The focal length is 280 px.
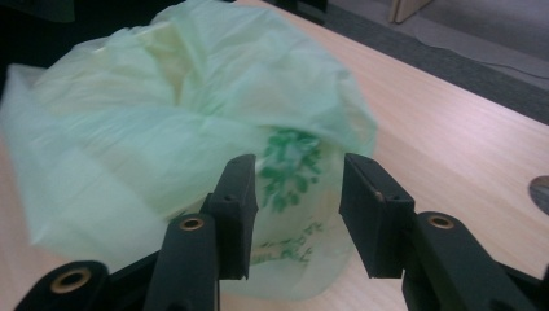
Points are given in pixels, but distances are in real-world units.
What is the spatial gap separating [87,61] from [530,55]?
176.5 cm

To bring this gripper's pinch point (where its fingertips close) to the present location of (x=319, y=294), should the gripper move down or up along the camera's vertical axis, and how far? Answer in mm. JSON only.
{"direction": "down", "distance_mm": 103}

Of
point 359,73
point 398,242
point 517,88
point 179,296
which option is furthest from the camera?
point 517,88

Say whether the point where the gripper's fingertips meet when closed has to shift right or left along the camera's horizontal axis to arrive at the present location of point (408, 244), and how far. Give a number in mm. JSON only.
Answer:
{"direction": "right", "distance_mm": 25}

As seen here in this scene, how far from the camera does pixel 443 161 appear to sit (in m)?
0.29

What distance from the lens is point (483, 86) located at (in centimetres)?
120.8

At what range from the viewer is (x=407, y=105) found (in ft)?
1.11

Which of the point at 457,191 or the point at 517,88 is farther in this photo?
the point at 517,88

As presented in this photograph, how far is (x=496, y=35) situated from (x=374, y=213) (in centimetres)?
183.2

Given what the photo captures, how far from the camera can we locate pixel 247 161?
3.80 inches

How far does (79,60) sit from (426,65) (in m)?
1.46

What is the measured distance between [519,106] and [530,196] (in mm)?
1169

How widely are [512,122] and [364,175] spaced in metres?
0.33

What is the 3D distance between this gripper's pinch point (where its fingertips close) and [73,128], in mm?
112

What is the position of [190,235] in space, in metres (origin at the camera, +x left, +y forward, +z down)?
(0.018, 0.062, 0.017)

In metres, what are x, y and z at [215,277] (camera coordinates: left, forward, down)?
(0.011, 0.053, 0.023)

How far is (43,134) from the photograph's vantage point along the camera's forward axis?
138mm

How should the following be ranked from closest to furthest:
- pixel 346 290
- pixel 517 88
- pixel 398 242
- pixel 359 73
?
pixel 398 242 → pixel 346 290 → pixel 359 73 → pixel 517 88

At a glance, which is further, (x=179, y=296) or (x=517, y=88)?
(x=517, y=88)

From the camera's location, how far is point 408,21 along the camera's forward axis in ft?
5.08

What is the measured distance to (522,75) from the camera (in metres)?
1.22

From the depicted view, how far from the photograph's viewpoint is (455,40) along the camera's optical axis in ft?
4.63

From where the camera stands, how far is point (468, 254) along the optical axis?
56 mm

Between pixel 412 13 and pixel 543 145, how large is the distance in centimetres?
159.1

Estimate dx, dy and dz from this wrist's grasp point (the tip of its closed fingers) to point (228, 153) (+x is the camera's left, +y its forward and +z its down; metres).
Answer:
(0.029, 0.013, -0.010)

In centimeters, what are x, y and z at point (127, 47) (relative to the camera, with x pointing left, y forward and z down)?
(10.6, 20.3, -8.0)
